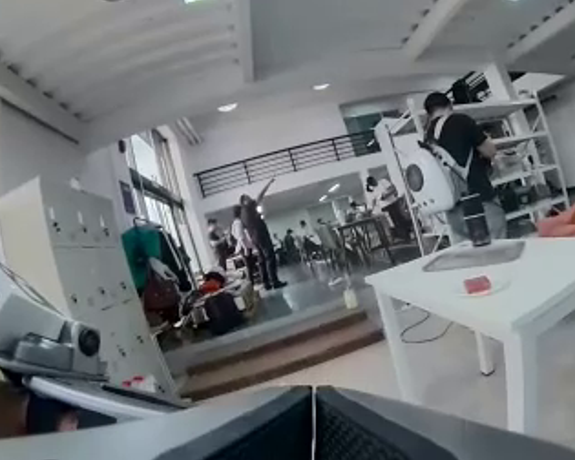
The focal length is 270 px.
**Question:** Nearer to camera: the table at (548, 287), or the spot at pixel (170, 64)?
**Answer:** table at (548, 287)

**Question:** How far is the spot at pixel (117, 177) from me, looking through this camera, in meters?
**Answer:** 3.440

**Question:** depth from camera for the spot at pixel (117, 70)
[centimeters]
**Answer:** 220.3

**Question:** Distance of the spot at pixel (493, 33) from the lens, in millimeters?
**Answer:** 2613

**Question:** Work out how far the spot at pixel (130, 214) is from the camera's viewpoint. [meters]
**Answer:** 3.529

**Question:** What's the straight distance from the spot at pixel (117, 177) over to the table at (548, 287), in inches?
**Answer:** 165.6

